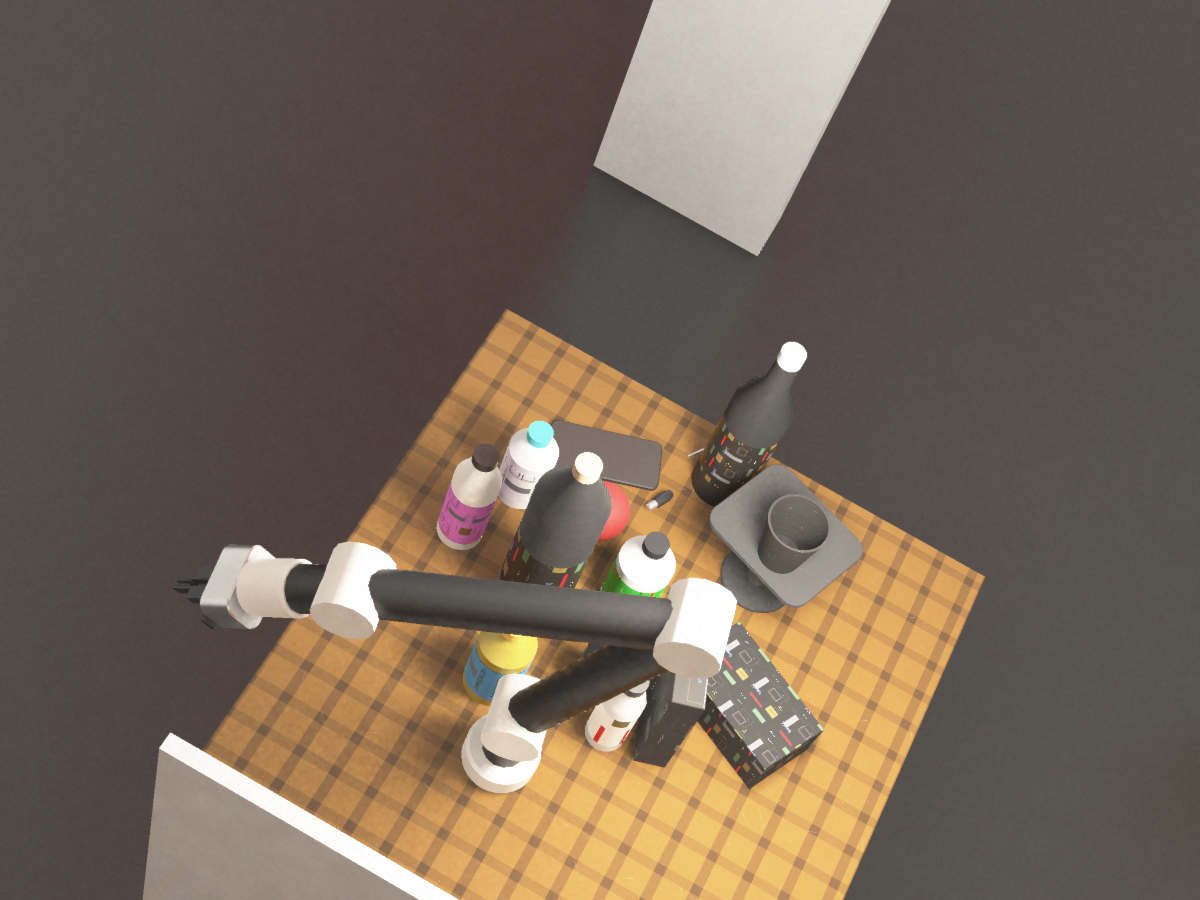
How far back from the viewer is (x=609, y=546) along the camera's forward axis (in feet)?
7.853

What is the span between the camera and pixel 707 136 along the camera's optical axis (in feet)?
12.038

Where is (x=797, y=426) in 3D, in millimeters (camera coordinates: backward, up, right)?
(-3669, 44, 370)

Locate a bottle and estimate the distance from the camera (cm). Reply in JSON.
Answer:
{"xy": [642, 566], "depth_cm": 224.8}

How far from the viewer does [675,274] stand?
3.785 meters

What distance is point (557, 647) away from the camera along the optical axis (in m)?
2.307

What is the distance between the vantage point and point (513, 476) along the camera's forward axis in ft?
7.665

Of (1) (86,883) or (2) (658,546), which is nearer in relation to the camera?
(2) (658,546)

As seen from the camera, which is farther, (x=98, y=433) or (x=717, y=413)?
(x=717, y=413)

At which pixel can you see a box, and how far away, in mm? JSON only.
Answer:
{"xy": [668, 716], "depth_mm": 2144}

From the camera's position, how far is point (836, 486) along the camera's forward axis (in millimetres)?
3620

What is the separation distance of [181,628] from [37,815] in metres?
0.379

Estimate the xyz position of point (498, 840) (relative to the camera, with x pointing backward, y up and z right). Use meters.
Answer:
(-2.169, -0.433, -0.112)

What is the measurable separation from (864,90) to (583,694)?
8.083 feet

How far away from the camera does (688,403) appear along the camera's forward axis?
3638 millimetres

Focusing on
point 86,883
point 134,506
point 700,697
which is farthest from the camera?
point 134,506

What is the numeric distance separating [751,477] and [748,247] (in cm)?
151.0

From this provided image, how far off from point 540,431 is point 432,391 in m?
1.251

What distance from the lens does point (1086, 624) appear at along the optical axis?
359.2 cm
